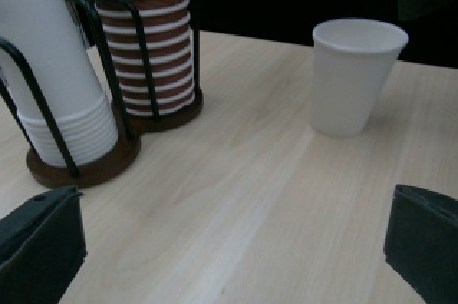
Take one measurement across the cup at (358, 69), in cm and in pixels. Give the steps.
Real size ≈ 10.6 cm
Edge pixels: (355, 133), (361, 19)
Size in the image = √((361 − 355)² + (133 − 19)²) = 114 px
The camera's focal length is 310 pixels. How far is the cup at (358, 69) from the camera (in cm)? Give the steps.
Depth = focal length × real size / size in the image = 310 × 10.6 / 114 = 28.8 cm
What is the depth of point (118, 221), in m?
0.243
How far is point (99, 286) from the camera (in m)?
0.203
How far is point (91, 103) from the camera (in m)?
0.257
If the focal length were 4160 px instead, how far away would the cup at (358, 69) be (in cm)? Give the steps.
Depth = focal length × real size / size in the image = 4160 × 10.6 / 114 = 386.8 cm
